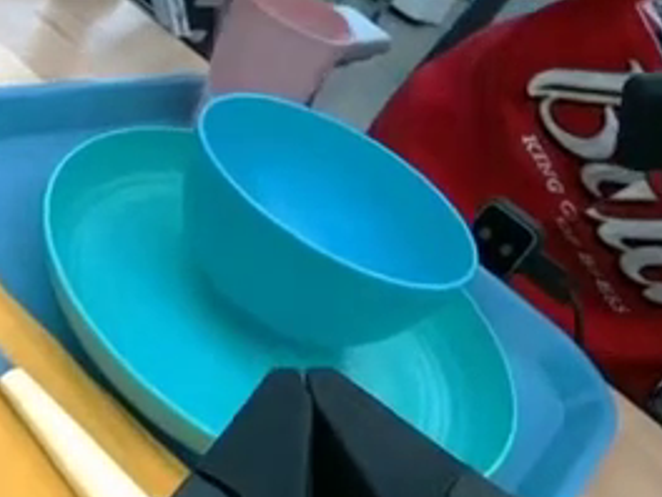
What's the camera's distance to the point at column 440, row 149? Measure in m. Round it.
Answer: 0.66 meters
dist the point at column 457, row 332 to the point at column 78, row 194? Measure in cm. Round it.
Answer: 21 centimeters
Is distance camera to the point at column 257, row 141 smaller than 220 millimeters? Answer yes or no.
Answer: No
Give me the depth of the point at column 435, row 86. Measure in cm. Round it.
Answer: 68 centimeters
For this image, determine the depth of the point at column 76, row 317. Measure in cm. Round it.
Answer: 31 centimeters
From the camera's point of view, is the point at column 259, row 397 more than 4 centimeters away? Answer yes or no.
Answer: Yes
